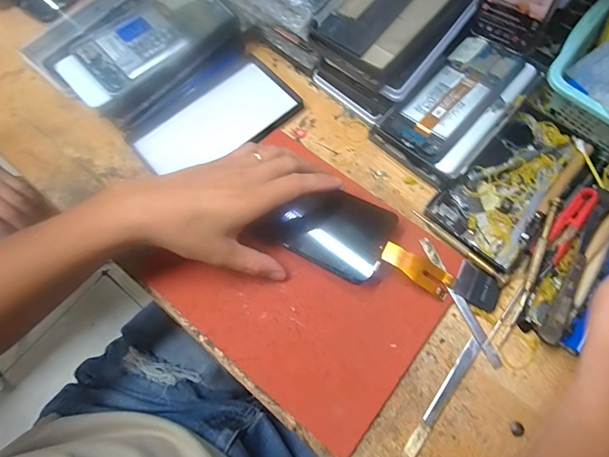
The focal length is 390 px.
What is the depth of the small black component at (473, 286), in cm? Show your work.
Edges: (456, 275), (497, 300)
True size: about 4.5 cm
Size in pixels = sqrt((497 - 456)^2 + (300 - 275)^2) = 48 px
Depth = focal length * true size / size in pixels = 390 * 4.5 / 48 = 36.6 cm
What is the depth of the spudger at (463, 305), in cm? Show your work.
Edges: (422, 238), (498, 368)
True size: about 13.9 cm
Size in pixels = sqrt((498 - 422)^2 + (368 - 238)^2) = 151 px
Depth = focal length * true size / size in pixels = 390 * 13.9 / 151 = 35.9 cm
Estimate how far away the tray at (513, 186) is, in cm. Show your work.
Edges: (557, 125), (460, 251)
True size: about 16.3 cm
Size in pixels = sqrt((557 - 460)^2 + (251 - 125)^2) = 159 px
Depth = focal length * true size / size in pixels = 390 * 16.3 / 159 = 40.0 cm
